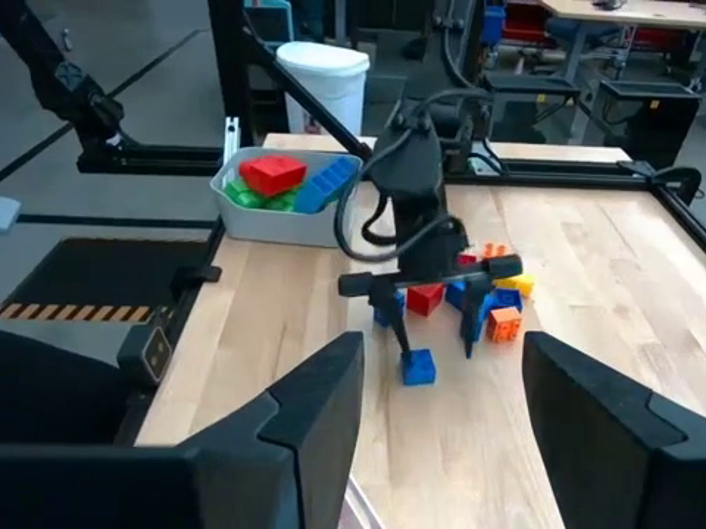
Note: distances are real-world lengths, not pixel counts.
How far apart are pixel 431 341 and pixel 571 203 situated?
0.412 meters

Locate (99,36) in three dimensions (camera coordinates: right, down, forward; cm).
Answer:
(-240.9, -218.5, 477.0)

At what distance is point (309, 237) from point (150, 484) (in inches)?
24.90

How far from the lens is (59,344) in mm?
1662

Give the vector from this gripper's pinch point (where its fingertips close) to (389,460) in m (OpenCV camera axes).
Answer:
(0.012, 0.158, 0.319)

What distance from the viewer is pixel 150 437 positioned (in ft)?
1.480

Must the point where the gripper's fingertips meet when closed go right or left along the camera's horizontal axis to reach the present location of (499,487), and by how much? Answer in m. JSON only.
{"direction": "right", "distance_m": 0.107}

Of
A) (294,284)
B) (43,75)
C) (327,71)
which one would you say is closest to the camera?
(294,284)

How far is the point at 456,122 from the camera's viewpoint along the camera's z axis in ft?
1.505

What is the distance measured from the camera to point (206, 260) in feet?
2.151

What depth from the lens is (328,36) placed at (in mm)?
2689

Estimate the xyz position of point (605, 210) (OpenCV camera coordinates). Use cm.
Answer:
(42.0, -8.9, 75.7)

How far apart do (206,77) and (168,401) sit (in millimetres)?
3769

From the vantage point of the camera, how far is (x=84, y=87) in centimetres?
77.5

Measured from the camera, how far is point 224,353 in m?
0.530

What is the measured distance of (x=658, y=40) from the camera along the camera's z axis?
12.234 feet

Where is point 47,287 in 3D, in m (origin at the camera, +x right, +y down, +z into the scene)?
(-1.140, 0.086, 1.894)

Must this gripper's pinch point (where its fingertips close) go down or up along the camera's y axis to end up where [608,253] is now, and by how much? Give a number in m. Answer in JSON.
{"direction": "up", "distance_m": 0.035}

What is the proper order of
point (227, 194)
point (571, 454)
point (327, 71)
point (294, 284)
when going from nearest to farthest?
point (571, 454)
point (294, 284)
point (227, 194)
point (327, 71)

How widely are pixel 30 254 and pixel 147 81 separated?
2.094 meters

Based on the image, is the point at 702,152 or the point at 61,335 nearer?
the point at 61,335

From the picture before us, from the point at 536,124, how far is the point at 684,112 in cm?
73.5

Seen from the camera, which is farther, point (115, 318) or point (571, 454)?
point (115, 318)

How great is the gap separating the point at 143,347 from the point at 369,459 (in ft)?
0.778

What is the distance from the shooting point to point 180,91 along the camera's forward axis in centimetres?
353.4

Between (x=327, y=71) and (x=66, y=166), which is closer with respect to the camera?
(x=327, y=71)

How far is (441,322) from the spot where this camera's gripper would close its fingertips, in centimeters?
46.5
